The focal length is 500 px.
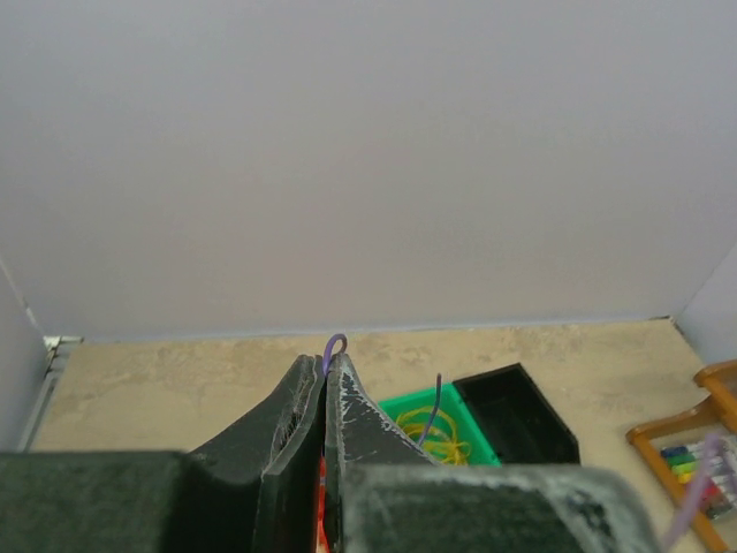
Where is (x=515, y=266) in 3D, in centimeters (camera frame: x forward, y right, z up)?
(84.3, 24.7, 1.6)

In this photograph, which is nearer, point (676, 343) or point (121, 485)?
point (121, 485)

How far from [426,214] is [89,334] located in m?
0.600

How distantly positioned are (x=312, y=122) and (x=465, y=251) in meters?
0.330

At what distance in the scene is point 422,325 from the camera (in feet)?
3.000

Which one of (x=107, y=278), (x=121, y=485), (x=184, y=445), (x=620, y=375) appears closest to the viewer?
(x=121, y=485)

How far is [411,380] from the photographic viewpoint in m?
0.822

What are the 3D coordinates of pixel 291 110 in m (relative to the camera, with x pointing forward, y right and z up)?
(0.606, -0.095, 0.204)

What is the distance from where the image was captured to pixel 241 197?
681 millimetres

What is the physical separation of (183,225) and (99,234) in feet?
0.394

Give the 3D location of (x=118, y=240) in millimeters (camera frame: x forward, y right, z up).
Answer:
(701, -362, 52)

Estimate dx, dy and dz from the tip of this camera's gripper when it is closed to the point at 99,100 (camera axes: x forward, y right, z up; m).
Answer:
(0.419, -0.302, 0.232)

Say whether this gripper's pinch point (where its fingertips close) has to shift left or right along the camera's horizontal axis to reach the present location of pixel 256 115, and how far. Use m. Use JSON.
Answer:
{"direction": "left", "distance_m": 0.126}

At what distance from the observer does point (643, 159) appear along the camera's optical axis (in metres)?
0.729

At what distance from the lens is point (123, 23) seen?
51.6 cm

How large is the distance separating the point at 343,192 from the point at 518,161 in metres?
0.250

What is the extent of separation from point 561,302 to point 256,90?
65.3 centimetres

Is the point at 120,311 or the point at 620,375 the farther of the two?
the point at 620,375

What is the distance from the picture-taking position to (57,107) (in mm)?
564

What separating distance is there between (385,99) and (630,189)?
0.417 meters

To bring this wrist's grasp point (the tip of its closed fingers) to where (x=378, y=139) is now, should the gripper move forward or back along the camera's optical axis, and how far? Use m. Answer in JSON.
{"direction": "forward", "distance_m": 0.500}

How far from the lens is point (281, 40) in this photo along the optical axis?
0.549 m

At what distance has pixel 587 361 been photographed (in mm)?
888

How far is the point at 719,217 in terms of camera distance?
830mm

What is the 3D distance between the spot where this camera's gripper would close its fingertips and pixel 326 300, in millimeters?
694

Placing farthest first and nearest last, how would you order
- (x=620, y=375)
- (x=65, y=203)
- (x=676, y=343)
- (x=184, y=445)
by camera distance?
(x=676, y=343) → (x=620, y=375) → (x=184, y=445) → (x=65, y=203)

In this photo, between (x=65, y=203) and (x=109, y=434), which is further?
(x=109, y=434)
